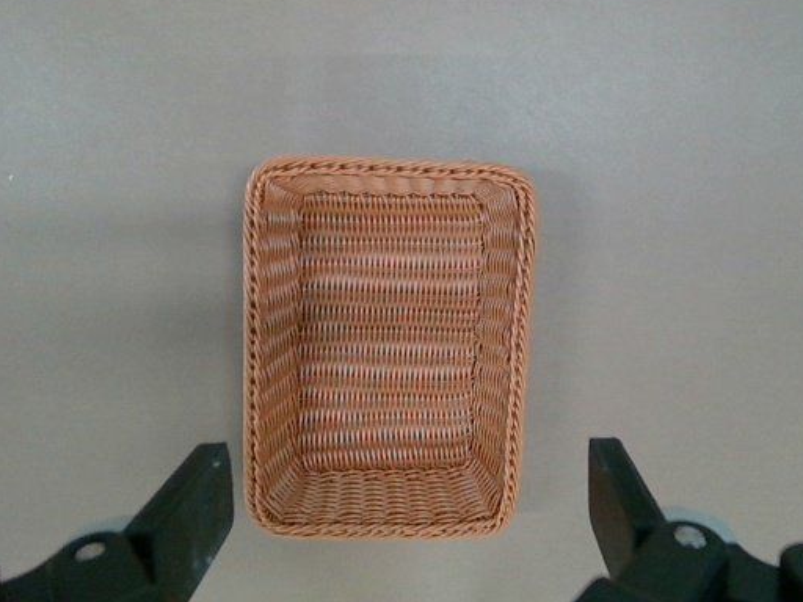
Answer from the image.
Measured across, the basket comes to 243 millimeters.
Seen from the camera, the basket lies at a depth of 572 millimeters.
